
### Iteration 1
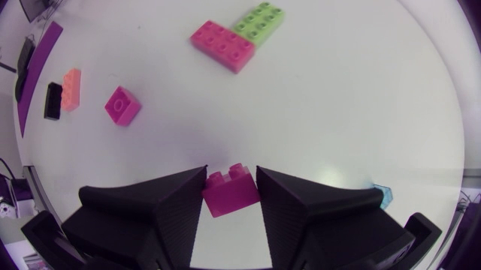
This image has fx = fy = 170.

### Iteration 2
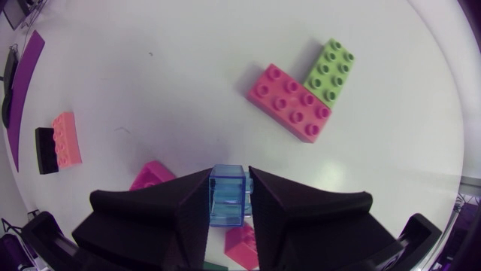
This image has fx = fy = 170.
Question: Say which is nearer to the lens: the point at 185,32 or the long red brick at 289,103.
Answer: Looking at the point at 185,32 and the long red brick at 289,103, the camera sits closer to the long red brick at 289,103.

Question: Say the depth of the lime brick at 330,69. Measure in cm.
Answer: The range from the camera to the lime brick at 330,69 is 12.2 centimetres.

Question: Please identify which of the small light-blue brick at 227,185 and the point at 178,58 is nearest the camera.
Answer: Comparing the small light-blue brick at 227,185 with the point at 178,58, the nearer to the camera is the small light-blue brick at 227,185.

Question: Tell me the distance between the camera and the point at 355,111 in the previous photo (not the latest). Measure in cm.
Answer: The camera depth at the point at 355,111 in the previous photo (not the latest) is 16.2 centimetres.

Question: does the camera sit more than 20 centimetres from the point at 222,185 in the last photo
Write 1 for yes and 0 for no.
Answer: 0

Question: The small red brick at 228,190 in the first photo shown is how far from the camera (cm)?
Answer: The small red brick at 228,190 in the first photo shown is at a depth of 9.8 centimetres.

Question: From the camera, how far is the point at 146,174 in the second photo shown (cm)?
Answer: Seen from the camera, the point at 146,174 in the second photo shown lies at a depth of 11.6 centimetres.

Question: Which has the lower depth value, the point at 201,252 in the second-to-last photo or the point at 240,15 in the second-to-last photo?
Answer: Of the point at 240,15 in the second-to-last photo and the point at 201,252 in the second-to-last photo, the one nearer the lens is the point at 201,252 in the second-to-last photo.

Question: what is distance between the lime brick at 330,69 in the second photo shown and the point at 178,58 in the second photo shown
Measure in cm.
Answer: A straight line from the lime brick at 330,69 in the second photo shown to the point at 178,58 in the second photo shown would be 13.4 centimetres long.

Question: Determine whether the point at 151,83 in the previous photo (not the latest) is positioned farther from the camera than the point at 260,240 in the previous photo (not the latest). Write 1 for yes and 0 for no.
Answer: 1

